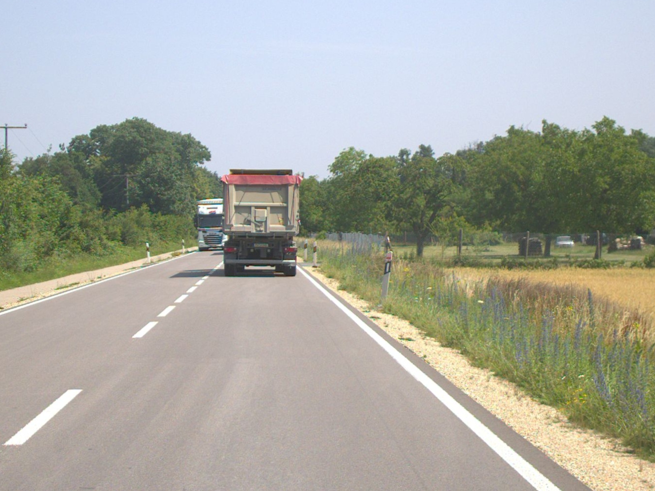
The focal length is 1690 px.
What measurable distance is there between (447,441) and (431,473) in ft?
5.43

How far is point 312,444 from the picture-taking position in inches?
482

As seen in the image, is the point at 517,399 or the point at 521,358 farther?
the point at 521,358

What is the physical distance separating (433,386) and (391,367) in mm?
2095

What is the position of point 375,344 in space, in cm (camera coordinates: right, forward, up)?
(64, 2279, -133)

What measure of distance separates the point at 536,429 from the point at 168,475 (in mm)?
4047

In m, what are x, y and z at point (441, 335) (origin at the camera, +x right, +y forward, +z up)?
(1.76, 26.20, -1.39)

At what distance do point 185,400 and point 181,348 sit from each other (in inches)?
258

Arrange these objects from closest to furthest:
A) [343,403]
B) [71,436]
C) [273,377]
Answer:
[71,436] < [343,403] < [273,377]

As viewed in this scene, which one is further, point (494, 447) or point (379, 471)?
point (494, 447)

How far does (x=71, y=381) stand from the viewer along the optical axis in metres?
17.0

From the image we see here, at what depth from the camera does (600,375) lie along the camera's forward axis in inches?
642

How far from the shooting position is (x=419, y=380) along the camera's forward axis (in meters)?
17.4

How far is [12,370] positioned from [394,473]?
9045 mm

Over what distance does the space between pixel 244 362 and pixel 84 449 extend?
300 inches

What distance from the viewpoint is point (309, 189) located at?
55.6m

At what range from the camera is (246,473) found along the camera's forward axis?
1061 centimetres

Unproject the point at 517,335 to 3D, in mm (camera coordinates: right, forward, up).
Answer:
(2314, 20677, -1088)

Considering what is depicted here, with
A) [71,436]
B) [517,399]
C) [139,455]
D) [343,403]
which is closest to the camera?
[139,455]

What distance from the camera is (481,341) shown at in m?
22.1

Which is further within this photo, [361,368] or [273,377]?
[361,368]

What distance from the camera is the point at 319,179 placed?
55945mm

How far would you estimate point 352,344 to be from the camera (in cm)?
2282
